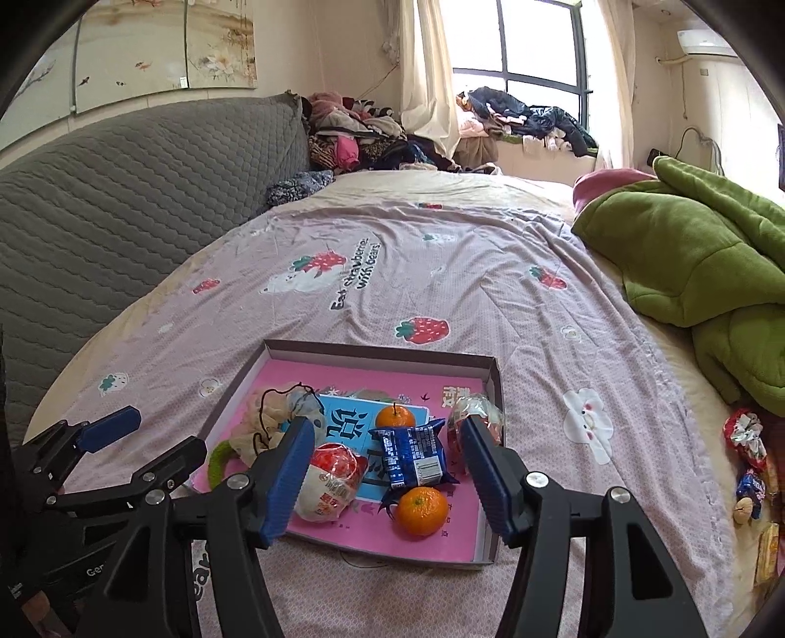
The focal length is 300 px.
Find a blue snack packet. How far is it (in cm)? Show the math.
Position in the image: (412, 457)
Endpoints: (382, 460), (443, 451)
Apparent size = sqrt((443 - 382)^2 + (460 - 451)^2) = 62 px
True size: about 5.2 cm
Depth = focal length * true size / apparent size = 300 * 5.2 / 62 = 25.2 cm
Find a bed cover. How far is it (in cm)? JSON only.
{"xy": [497, 191], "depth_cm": 103.4}
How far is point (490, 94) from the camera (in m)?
2.017
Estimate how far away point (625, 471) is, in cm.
21.7
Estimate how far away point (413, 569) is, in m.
0.191
